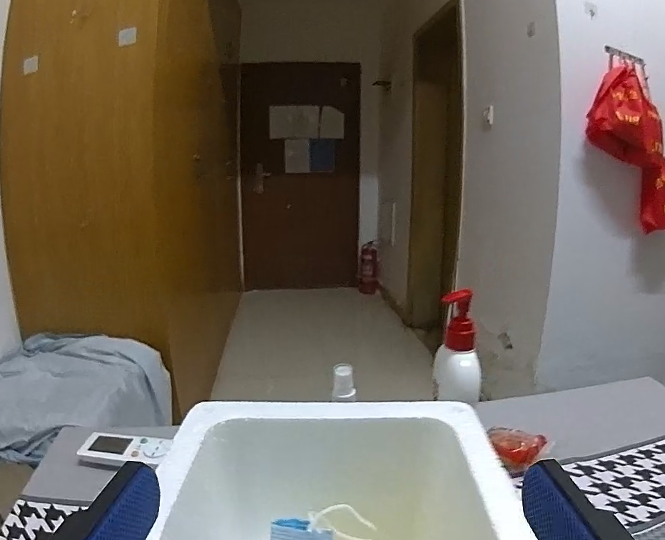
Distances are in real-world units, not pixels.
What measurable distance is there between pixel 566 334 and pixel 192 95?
5.884 ft

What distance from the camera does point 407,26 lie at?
110.86 inches

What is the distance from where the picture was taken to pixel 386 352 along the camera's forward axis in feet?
8.578

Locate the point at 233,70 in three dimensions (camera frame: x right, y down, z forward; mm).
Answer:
(-776, -1608, 3198)

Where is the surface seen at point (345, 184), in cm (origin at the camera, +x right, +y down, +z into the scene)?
(11.5, -76.7, 388.3)

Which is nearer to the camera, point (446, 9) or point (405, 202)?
point (446, 9)

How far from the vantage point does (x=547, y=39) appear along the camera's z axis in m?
1.257

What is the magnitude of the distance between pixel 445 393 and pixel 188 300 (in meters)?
1.522

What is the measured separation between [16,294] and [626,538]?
5.563 feet

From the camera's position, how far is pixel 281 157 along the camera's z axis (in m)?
3.775

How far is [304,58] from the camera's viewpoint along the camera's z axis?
3.603 meters

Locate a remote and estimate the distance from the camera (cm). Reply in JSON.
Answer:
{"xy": [123, 447], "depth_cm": 43.1}

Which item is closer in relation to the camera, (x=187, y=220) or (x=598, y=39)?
(x=598, y=39)

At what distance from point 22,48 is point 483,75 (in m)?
1.857

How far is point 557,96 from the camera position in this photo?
125.4cm

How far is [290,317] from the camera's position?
325.0 centimetres

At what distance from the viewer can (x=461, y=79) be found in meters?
2.010
